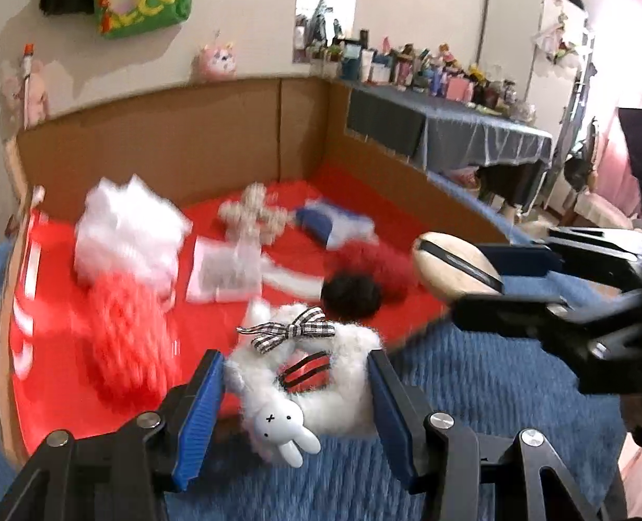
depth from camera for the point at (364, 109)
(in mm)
1050 mm
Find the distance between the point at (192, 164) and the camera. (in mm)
311 mm
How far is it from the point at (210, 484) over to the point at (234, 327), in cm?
11.0 cm
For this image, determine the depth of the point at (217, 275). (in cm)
24.2 cm
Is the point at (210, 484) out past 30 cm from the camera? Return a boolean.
false
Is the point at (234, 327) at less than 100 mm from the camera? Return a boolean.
false
